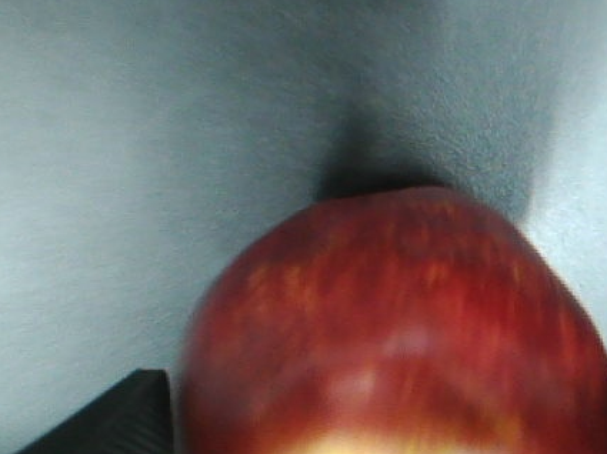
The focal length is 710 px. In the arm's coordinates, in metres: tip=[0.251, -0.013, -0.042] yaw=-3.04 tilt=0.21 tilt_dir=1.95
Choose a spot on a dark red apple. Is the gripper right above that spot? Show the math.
Dark red apple: pixel (399, 397)
Going straight down, the gripper lands at: (397, 424)
Offset right in the picture ≈ -0.001 m
Offset up in the picture ≈ 0.021 m
Picture right, in the arm's axes = (cos(yaw), sin(yaw)) = (cos(-3.04), sin(-3.04)) = (-0.995, -0.101)
Picture up, in the arm's axes = (-sin(yaw), cos(yaw)) = (0.101, -0.995)
Move = offset right × picture right + offset up × picture up = -0.001 × (-0.995, -0.101) + 0.021 × (0.101, -0.995) = (0.003, -0.021) m
New position = tip + move = (0.251, -0.013) + (0.003, -0.021) = (0.254, -0.034) m
Length of the move = √(0.003² + (-0.021)²) = 0.021 m
Lined up (within 0.02 m)? 0.021 ≥ 0.02, so no
